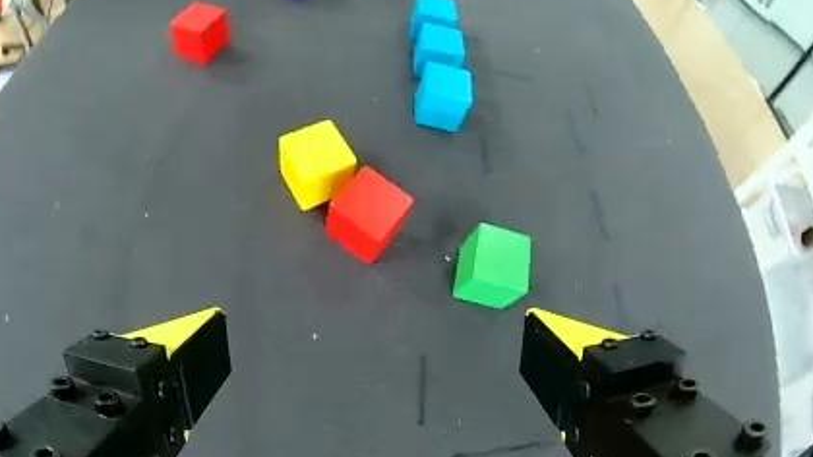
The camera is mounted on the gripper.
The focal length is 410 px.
Input: how wide the light blue cube at (444, 93) is (centimetres)?
Output: 3.4 centimeters.
